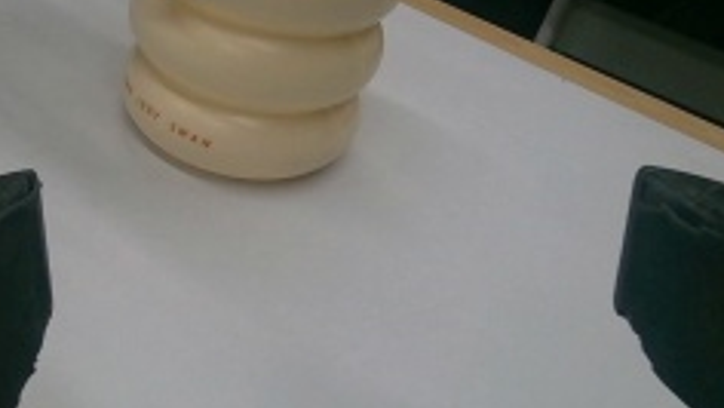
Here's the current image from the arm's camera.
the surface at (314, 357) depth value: 8.3 in
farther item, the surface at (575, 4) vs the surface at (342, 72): The surface at (575, 4)
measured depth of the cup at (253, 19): 8.5 in
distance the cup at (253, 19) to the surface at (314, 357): 4.4 in
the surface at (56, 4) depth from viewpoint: 13.1 in
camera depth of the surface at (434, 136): 13.5 in
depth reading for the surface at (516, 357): 9.4 in
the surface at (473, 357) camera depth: 9.1 in
